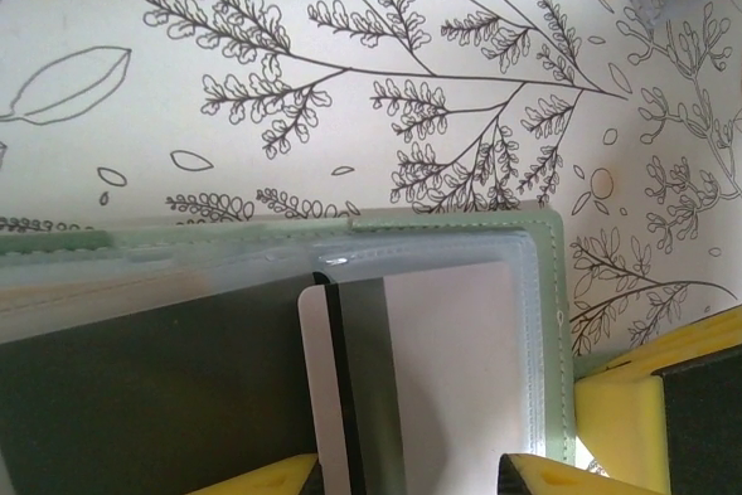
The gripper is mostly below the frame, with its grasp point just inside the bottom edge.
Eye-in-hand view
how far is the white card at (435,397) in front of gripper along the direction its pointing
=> 1.3 centimeters
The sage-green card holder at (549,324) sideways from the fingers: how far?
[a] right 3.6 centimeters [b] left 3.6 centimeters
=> [a] right 3.6 centimeters
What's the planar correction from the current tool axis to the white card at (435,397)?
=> Right 0.4 centimeters / up 0.9 centimeters
